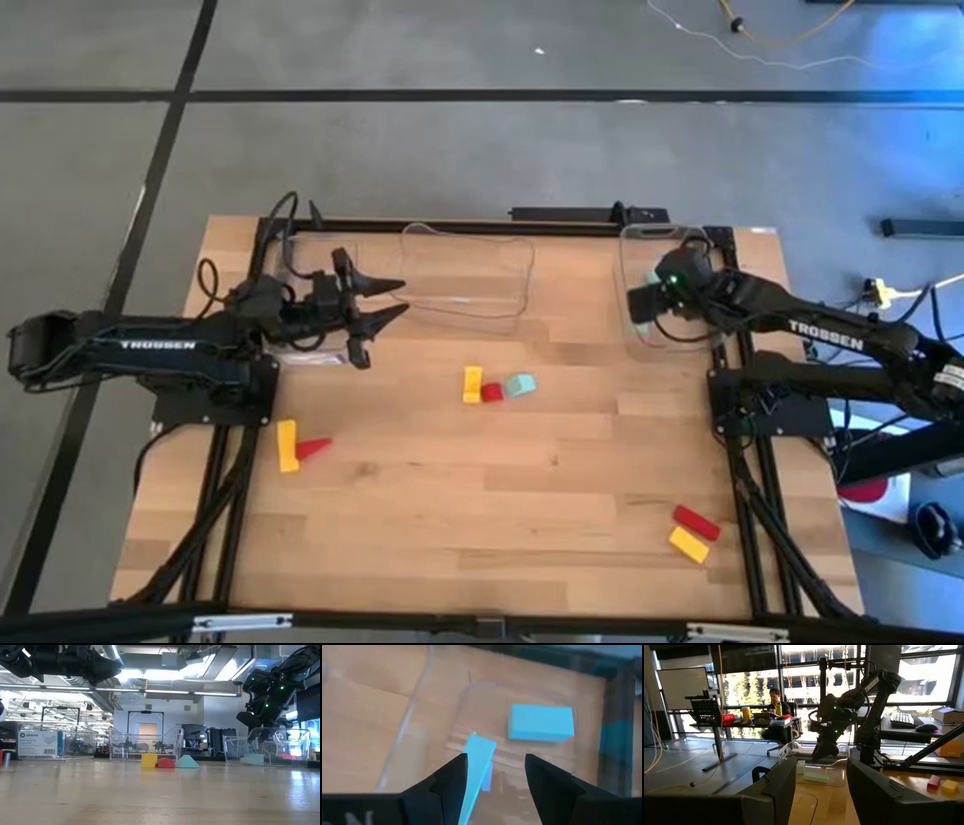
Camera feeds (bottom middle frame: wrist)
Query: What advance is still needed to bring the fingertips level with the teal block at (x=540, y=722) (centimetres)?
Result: 6.7
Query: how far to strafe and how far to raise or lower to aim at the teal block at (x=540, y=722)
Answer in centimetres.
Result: right by 5.2, up by 0.7
